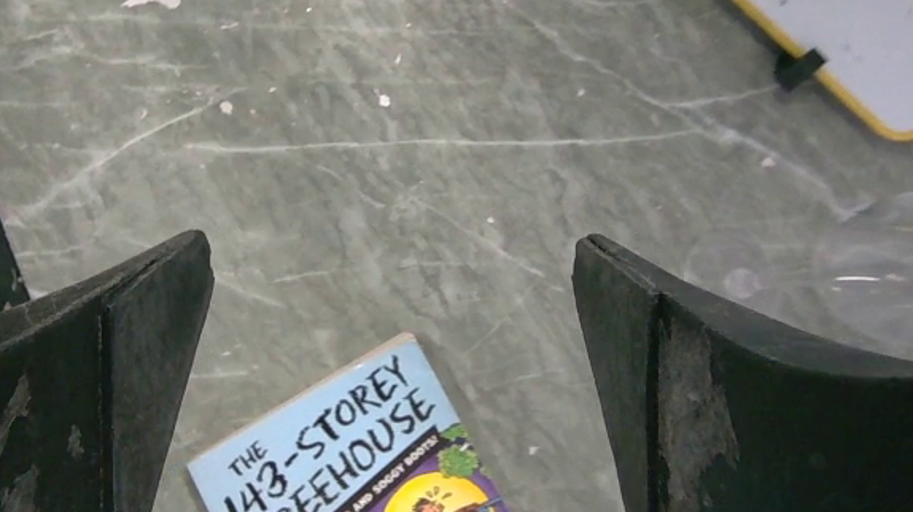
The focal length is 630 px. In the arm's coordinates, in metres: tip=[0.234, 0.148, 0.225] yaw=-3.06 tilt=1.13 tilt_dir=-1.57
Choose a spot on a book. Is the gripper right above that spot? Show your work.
Book: at (363, 468)
Spot straight below the gripper: (346, 290)
Gap right in the image: about 0.010 m
Gap up in the image: about -0.091 m
Image right, in the arm's axes = (cos(yaw), sin(yaw)) = (cos(-3.06), sin(-3.06)) = (-0.997, -0.082)
Image up, in the arm's axes = (-sin(yaw), cos(yaw)) = (0.082, -0.997)
Move = gap right * image right + gap up * image up = 0.010 * (-0.997, -0.082) + (-0.091) * (0.082, -0.997) = (-0.017, 0.090) m
Target = tip + move = (0.234, 0.148) + (-0.017, 0.090) = (0.217, 0.238) m
Length of the move = sqrt((-0.017)^2 + 0.090^2) = 0.092 m
Lined up (within 0.02 m)? 0.092 >= 0.02, so no
